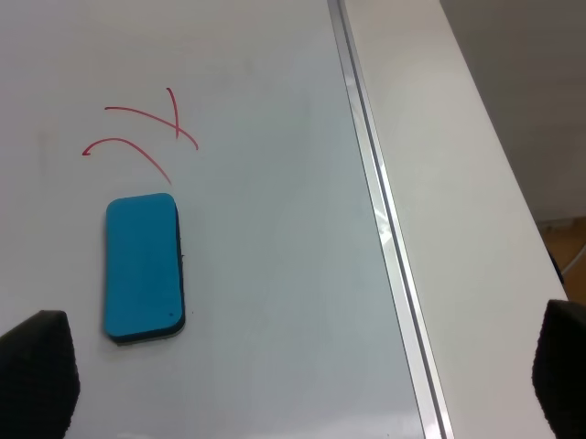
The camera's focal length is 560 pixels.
object width the eraser at column 141, row 269:
5.4 centimetres
which nearer the notes at column 153, row 117 vs the eraser at column 141, row 269:
the eraser
3D dist the notes at column 153, row 117 to the cream tabletop at column 457, row 182:
28.4 centimetres
